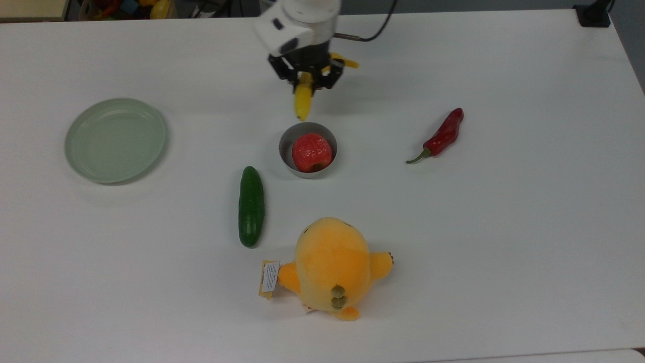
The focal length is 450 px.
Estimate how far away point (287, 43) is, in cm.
66.2
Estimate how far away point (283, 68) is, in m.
0.826
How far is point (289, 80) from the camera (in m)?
0.831
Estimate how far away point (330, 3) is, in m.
0.634
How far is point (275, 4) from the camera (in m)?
0.672
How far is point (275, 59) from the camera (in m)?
0.787
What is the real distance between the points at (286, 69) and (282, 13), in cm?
16.9
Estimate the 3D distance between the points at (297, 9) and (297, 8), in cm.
0.2
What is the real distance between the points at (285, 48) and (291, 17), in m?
0.043
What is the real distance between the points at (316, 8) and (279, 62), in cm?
18.7
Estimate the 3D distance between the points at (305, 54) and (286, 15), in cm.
7.7
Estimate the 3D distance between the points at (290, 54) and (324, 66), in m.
0.069
